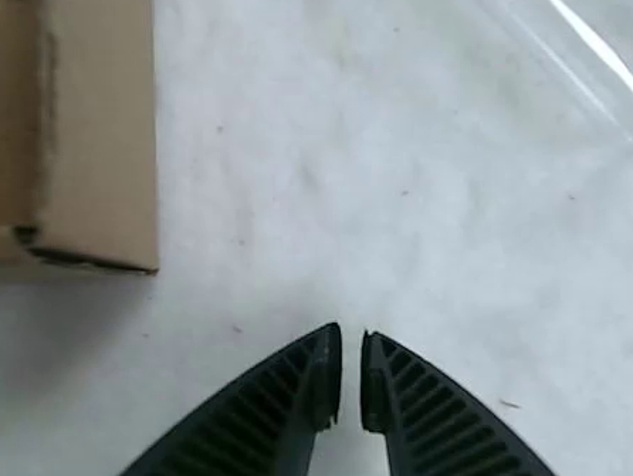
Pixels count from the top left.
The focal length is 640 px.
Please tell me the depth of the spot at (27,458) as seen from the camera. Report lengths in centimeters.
approximately 15.9 cm
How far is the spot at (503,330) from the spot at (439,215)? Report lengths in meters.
approximately 0.032 m
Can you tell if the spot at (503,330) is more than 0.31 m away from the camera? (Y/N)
N
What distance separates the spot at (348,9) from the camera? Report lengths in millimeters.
approximately 165 mm
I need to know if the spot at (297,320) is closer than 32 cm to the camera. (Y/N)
Y
